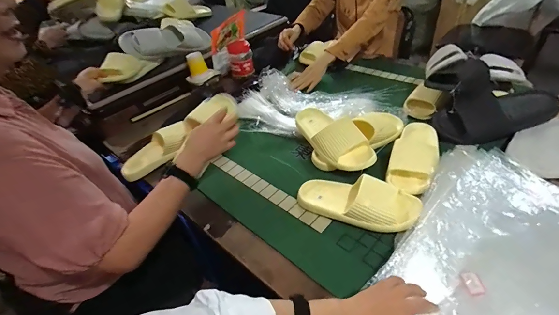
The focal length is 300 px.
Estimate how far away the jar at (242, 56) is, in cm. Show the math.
Edges: (237, 39), (244, 77)
Physical size across the line of sight ~ 14.9 cm
Size in the image = sqrt((244 - 237)**2 + (77 - 39)**2) = 39 px
Distance from the camera = focal length * physical size / size in the image = 300 * 14.9 / 39 = 114.6 cm
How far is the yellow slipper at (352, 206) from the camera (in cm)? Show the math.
Edges: (302, 183), (417, 219)
Physical size across the line of sight ~ 24.9 cm
Size in the image = sqrt((417 - 302)**2 + (219 - 183)**2) = 121 px
Distance from the camera = focal length * physical size / size in the image = 300 * 24.9 / 121 = 61.7 cm
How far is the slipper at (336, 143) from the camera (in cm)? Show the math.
Edges: (297, 114), (376, 161)
Physical size across the line of sight ~ 23.4 cm
Size in the image = sqrt((376 - 297)**2 + (161 - 114)**2) = 92 px
Distance from the camera = focal length * physical size / size in the image = 300 * 23.4 / 92 = 76.3 cm
